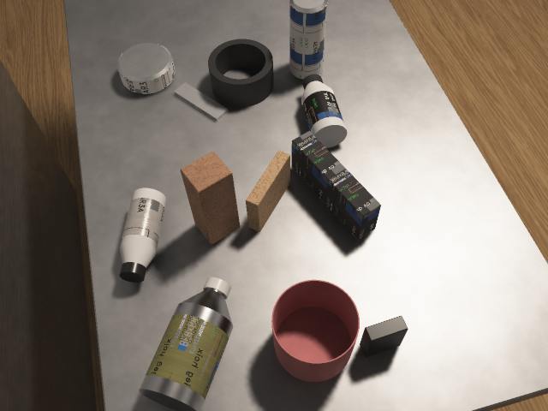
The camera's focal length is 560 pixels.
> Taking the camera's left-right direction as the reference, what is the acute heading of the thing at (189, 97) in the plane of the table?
around 40°
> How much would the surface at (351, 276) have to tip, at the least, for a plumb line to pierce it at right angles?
around 0°
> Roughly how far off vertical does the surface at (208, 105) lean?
around 90°
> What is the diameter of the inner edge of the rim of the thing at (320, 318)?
around 0.090 m
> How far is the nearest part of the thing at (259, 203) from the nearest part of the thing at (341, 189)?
around 0.018 m
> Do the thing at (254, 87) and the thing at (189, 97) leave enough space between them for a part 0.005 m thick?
yes
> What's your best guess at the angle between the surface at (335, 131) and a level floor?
around 90°
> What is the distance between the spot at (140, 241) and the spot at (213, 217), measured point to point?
around 0.094 m
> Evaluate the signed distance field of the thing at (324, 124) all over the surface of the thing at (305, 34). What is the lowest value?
around 0.025 m
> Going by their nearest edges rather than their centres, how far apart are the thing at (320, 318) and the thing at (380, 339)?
around 0.007 m
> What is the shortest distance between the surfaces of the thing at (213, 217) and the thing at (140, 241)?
around 0.039 m
